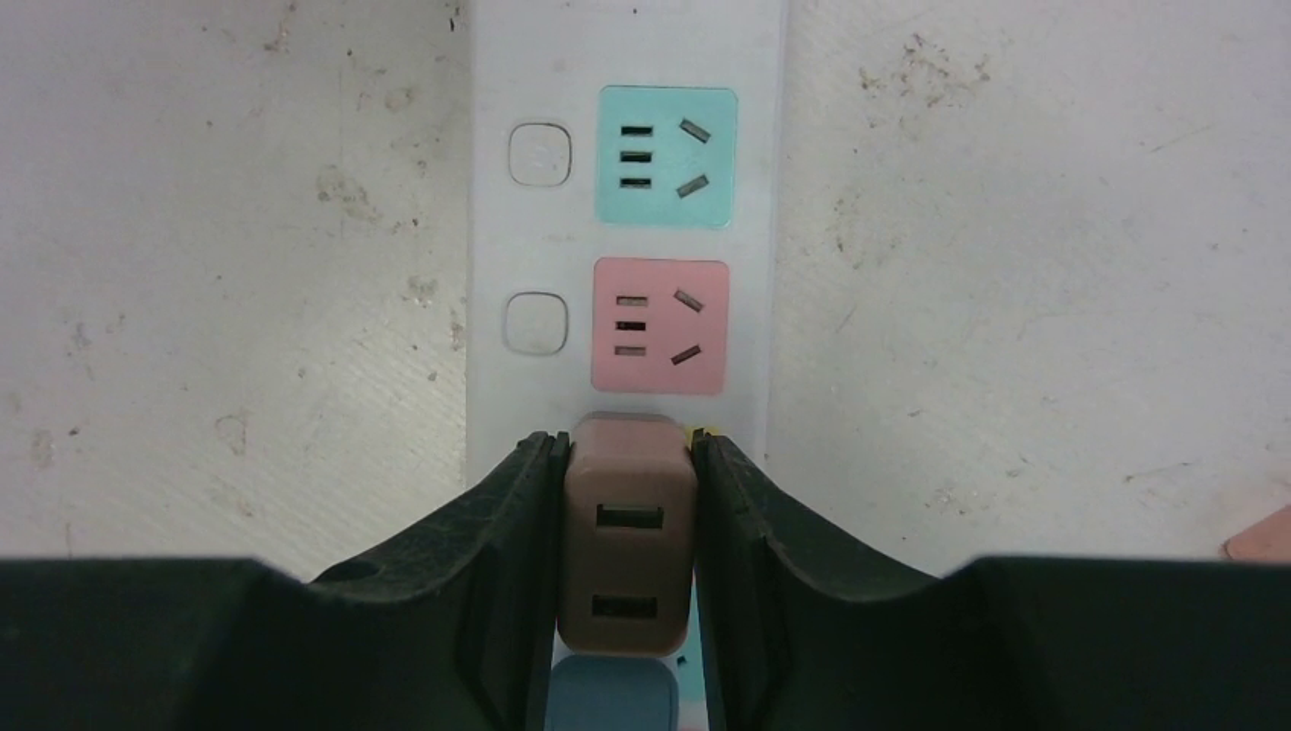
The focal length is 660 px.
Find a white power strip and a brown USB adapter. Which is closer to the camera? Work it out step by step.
White power strip: pixel (624, 84), depth ~ 16.2 cm
Brown USB adapter: pixel (629, 475), depth ~ 12.2 cm
Comparison: 12.2 < 16.2
Closer: brown USB adapter
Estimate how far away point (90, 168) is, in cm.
19.3
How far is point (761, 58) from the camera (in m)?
0.162
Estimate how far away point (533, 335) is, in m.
0.169
